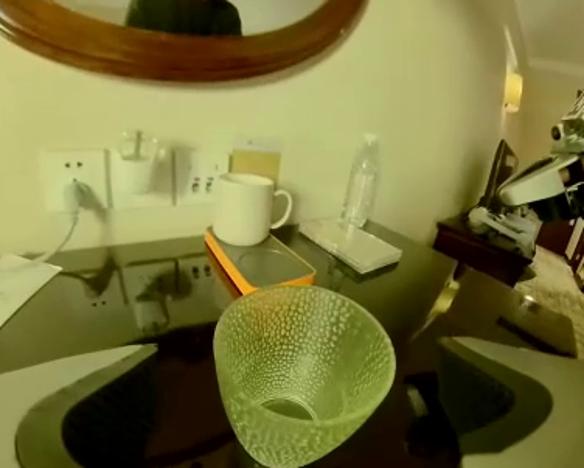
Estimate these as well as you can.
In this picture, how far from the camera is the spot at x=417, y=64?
582 millimeters
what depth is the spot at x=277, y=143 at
430 millimeters
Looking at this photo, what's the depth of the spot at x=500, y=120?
1439 millimeters
